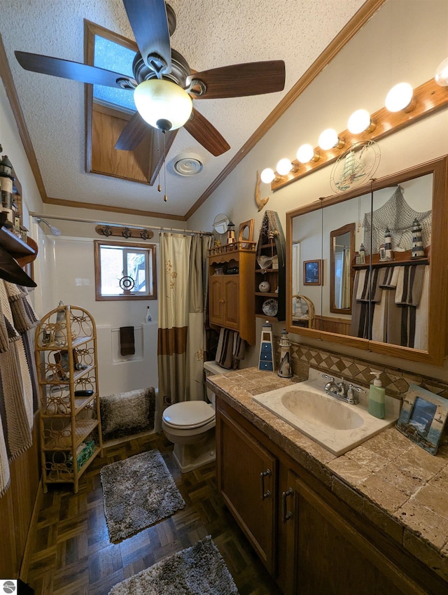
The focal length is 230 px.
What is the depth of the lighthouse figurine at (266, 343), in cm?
164.2
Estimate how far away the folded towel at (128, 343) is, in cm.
289.5
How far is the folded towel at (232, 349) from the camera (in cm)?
200.8
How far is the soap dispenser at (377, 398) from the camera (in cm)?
101.1
